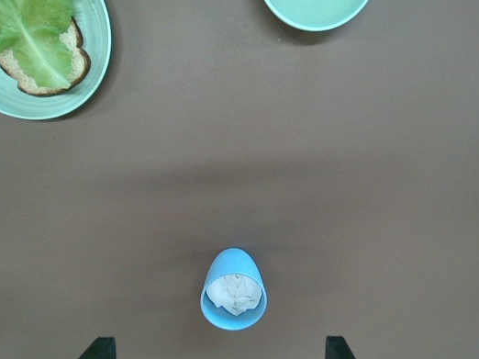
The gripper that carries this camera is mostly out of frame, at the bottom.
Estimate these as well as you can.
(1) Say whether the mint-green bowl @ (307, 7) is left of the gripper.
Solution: No.
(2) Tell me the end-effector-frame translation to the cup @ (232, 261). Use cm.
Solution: left: 0.5, down: 2.8 and forward: 28.4
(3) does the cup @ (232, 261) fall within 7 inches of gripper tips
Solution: No.
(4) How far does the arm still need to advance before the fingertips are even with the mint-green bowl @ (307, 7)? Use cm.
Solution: 27.1
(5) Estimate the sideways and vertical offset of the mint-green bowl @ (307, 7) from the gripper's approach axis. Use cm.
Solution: right: 8.4 and up: 27.4
